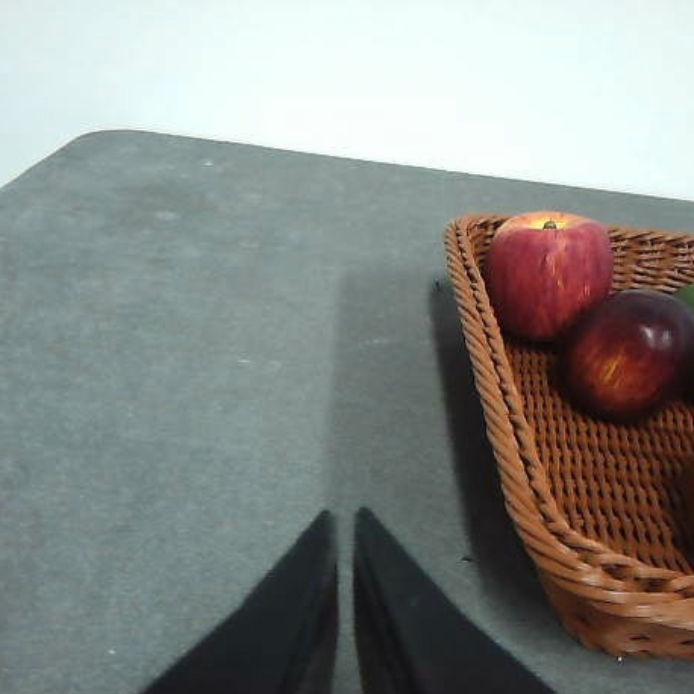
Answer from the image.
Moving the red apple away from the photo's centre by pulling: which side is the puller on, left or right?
right
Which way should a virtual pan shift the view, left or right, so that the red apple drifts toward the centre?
right
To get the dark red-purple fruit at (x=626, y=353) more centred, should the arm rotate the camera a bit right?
yes
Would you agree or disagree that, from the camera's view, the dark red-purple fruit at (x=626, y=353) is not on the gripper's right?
disagree
